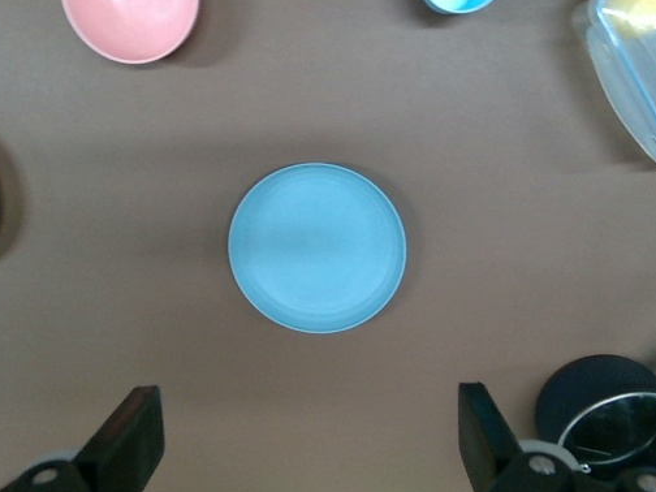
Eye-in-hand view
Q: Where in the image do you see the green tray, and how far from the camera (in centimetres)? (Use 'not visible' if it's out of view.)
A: not visible
